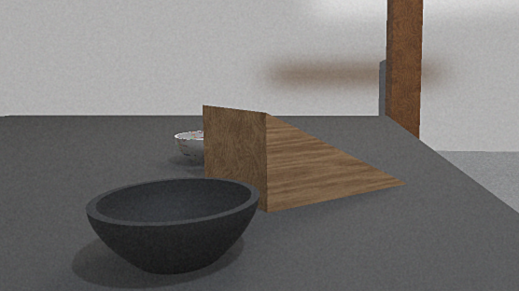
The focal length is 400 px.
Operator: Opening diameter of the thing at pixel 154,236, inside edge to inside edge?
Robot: 8.1 centimetres
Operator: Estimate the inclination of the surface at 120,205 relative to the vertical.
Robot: 23 deg
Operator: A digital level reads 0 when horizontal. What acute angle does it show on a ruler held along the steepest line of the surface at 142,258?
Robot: 52 deg
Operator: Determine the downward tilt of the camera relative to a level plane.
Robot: 9 deg
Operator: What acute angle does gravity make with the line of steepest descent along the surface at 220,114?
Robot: 0 deg
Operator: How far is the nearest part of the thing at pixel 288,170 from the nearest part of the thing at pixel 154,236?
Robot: 3.8 centimetres
